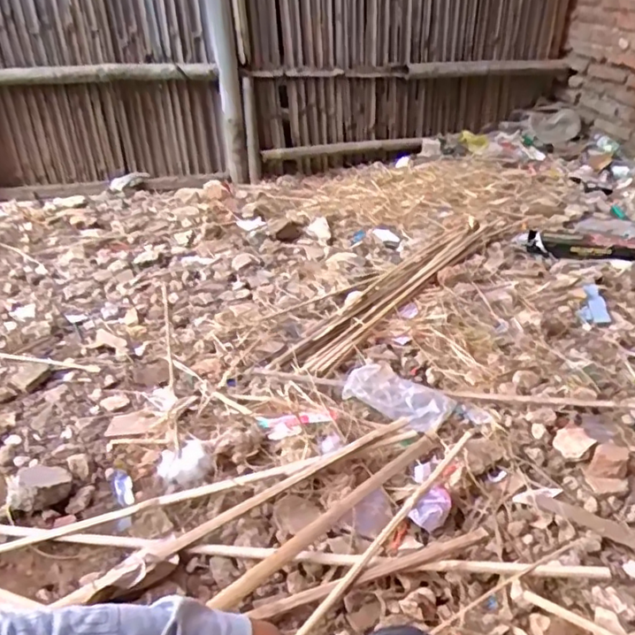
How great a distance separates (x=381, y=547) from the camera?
94.5cm

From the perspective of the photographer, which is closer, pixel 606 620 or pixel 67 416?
pixel 606 620

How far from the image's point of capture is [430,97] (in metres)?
2.480

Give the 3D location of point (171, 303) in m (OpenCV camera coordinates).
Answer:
(-0.384, -0.036, 1.587)

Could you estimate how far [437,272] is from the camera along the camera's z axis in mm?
1643

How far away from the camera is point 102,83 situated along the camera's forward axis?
2160 mm

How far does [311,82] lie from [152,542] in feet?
6.410

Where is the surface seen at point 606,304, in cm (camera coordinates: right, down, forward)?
(75.0, -3.3, 157.2)

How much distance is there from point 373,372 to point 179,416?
396mm

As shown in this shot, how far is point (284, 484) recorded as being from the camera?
1.018 metres

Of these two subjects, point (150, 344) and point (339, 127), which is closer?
point (150, 344)

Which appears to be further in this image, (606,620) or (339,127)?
(339,127)

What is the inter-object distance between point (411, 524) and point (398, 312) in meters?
0.606

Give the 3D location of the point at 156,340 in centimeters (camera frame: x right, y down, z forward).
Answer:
(-38.8, 5.6, 145.7)

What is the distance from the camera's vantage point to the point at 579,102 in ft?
8.316

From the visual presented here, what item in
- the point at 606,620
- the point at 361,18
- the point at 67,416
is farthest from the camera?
the point at 361,18

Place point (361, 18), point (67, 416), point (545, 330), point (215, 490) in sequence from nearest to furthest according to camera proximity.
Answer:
point (215, 490) → point (67, 416) → point (545, 330) → point (361, 18)

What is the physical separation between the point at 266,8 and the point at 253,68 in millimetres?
367

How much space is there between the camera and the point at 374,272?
1667 millimetres

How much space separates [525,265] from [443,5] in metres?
1.345

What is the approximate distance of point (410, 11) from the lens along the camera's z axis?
243.5cm

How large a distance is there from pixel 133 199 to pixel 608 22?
1.926 metres

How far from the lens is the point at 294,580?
0.905m
